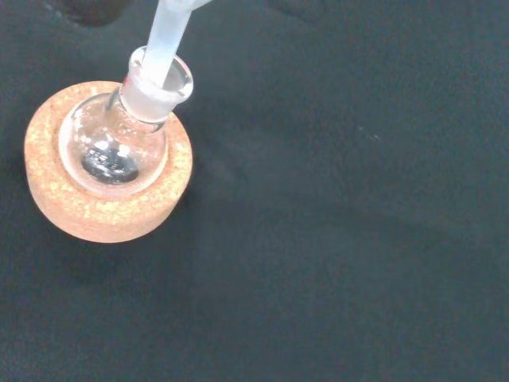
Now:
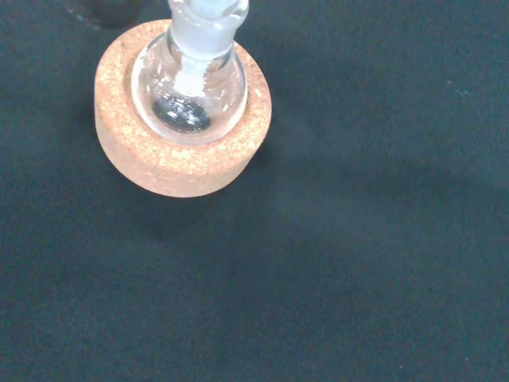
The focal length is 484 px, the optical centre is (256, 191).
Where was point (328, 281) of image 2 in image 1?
[247, 315]
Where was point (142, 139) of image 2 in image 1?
[68, 194]
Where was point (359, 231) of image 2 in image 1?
[276, 268]
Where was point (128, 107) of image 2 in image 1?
[55, 165]
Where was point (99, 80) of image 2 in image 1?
[28, 141]
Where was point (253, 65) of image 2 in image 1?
[175, 121]
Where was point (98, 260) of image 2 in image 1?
[28, 306]
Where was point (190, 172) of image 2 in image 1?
[114, 223]
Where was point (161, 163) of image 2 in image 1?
[86, 215]
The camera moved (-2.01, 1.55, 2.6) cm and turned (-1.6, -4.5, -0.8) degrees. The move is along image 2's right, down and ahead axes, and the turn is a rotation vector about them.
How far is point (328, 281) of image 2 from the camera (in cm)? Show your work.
Same point in image 1: (247, 315)
Lens distortion: small
With the camera's turn undone = (247, 315) rotated by (1.6, 4.5, 0.8) degrees = (283, 301)
Parallax in x = 283 - 328 = -45 px
Pixels from centre = 283 - 256 = 27 px
Depth = (focal length · move right - pixels from centre · move ahead) / parallax = (484 · (-2.01) - 27 · 2.6) / (-45) = (-972.84 - 70.2) / (-45) = -1043.04 / (-45) = 23.2 cm
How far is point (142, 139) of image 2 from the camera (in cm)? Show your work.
Same point in image 1: (68, 194)
Lens distortion: small
With the camera's turn undone = (68, 194) rotated by (1.6, 4.5, 0.8) degrees = (111, 178)
Parallax in y = 178 - 139 = 39 px
Pixels from centre = 178 - 191 = -13 px
Depth = (focal length · move down - pixels from centre · move ahead) / parallax = (484 · 1.55 - (-13) · 2.6) / 39 = (750.2 - (-33.8)) / 39 = 784 / 39 = 20.1 cm
